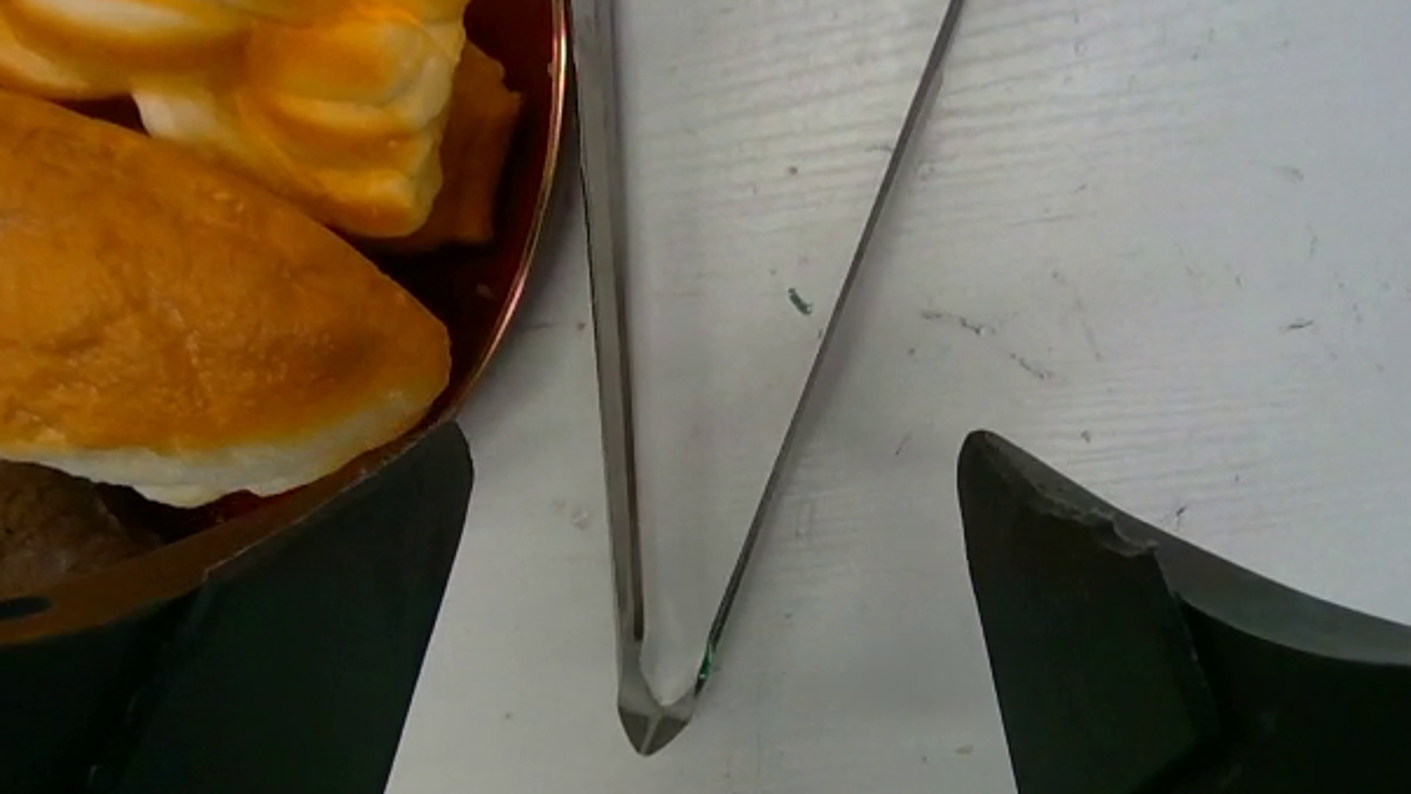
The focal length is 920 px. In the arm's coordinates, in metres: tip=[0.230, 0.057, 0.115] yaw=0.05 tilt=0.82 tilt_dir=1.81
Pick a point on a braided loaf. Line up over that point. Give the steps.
Braided loaf: at (277, 29)
Where the gripper would land: (798, 380)
Offset right in the picture ≈ -0.098 m
Offset up in the picture ≈ 0.078 m
Picture right, in the arm's axes = (cos(yaw), sin(yaw)) = (cos(0.05), sin(0.05)) = (0.999, 0.050)
Picture up, in the arm's axes = (-sin(yaw), cos(yaw)) = (-0.050, 0.999)
Move = offset right × picture right + offset up × picture up = -0.098 × (0.999, 0.050) + 0.078 × (-0.050, 0.999) = (-0.102, 0.073) m
Goal = tip + move = (0.230, 0.057) + (-0.102, 0.073) = (0.128, 0.130) m
Distance to move = √((-0.102)² + 0.073²) = 0.125 m
Lined up already (within 0.02 m)? 0.125 ≥ 0.02, so no
